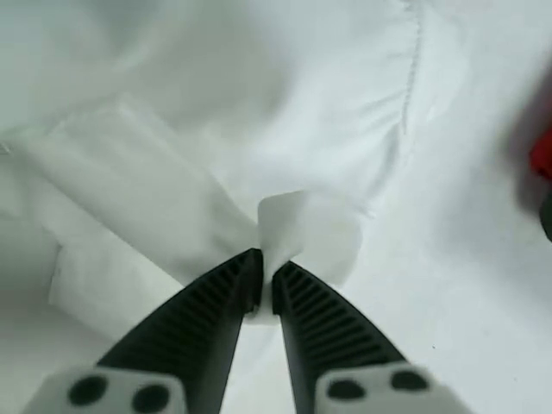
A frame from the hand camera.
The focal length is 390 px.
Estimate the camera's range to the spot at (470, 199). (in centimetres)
Approx. 20.0 cm.
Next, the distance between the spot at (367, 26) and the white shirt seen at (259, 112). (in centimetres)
Approx. 6.3 cm.
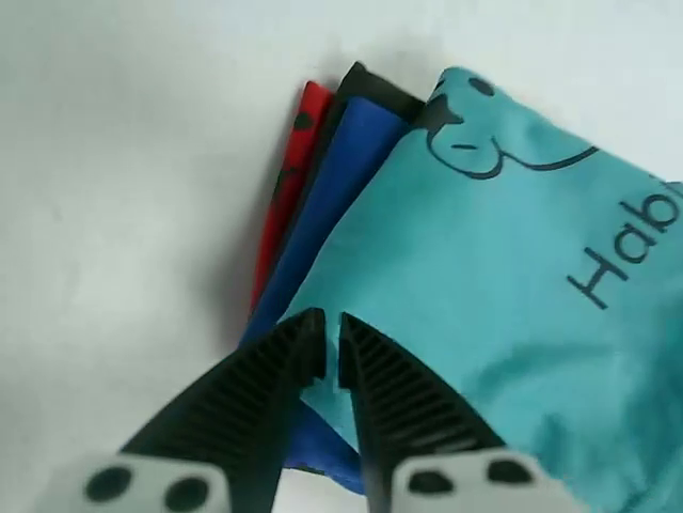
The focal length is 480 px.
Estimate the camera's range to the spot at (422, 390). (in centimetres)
Approx. 10.0 cm.
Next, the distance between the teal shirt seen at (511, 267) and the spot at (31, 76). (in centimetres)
Approx. 20.3 cm.
